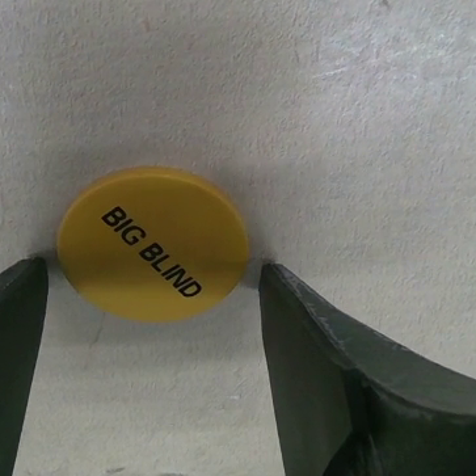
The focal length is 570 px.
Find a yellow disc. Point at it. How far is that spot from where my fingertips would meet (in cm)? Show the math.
Where the fingertips would meet: pixel (152, 272), depth ≈ 14.8 cm
Yellow disc: pixel (151, 235), depth ≈ 14.1 cm
Forward = object depth - fingertip depth = 14.1 - 14.8 = -0.7 cm
Right of the fingertips ≈ 0.0 cm
Down from the fingertips ≈ -1.0 cm
Straight-line distance = sqrt(forward^2 + right^2 + down^2) = sqrt((-0.7)^2 + 0.0^2 + (-1.0)^2) = 1.2 cm
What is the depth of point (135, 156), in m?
0.133
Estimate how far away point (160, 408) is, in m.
0.183
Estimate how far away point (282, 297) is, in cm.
11.8
